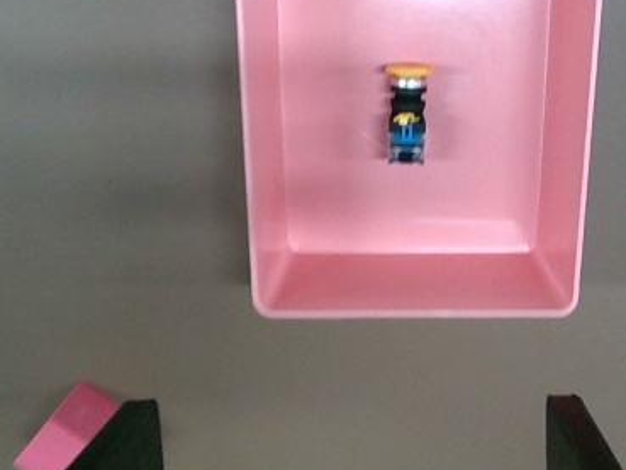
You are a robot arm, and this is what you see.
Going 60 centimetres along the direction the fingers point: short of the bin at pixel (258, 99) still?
No

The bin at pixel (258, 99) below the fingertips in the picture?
No

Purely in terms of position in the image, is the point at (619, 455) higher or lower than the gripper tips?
Lower

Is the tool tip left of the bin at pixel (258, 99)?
No

